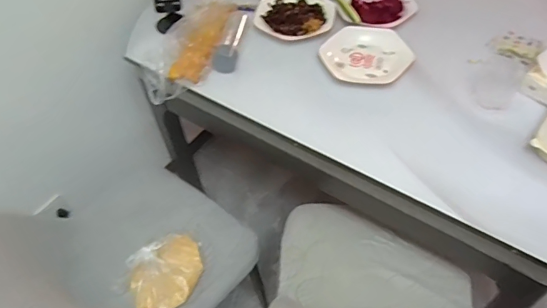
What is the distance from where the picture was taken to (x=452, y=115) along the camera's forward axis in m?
0.894

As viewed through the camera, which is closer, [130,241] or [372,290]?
[372,290]

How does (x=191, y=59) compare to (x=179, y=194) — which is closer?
(x=191, y=59)

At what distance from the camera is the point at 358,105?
925 mm

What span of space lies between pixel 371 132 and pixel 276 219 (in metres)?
0.839

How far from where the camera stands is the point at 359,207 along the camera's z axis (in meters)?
0.990

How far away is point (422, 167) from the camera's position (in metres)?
0.854

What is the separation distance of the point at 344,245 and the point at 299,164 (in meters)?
0.232

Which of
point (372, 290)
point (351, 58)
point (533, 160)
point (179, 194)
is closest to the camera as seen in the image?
point (533, 160)

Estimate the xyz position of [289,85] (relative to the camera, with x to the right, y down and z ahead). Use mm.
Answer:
(35, -151, 984)

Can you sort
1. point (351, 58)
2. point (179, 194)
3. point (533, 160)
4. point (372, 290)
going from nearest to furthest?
point (533, 160) → point (372, 290) → point (351, 58) → point (179, 194)

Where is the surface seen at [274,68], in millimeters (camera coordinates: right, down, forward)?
(2, -193, 1009)

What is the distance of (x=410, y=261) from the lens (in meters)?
1.003

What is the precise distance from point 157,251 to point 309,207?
378mm

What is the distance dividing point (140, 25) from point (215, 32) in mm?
241

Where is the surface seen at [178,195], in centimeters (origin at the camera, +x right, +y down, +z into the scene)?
(-25.4, 11.1, 120.1)

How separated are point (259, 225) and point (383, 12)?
0.919 meters

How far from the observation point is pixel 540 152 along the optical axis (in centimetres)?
78.9

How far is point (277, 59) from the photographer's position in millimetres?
1018

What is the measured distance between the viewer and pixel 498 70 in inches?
35.89

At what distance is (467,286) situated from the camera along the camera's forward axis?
0.943 metres

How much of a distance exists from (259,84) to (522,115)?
0.555 metres
